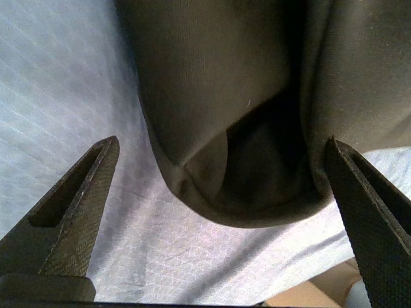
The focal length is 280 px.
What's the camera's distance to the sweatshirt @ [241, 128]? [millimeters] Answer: 154 millimeters
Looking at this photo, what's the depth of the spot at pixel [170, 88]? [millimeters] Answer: 117 millimeters
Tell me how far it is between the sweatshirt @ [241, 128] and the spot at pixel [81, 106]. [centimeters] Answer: 8.2 centimeters
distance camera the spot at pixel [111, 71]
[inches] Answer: 4.9 inches
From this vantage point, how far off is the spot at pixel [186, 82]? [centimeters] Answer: 11.6 centimeters
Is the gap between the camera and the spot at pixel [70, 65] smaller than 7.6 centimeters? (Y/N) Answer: N
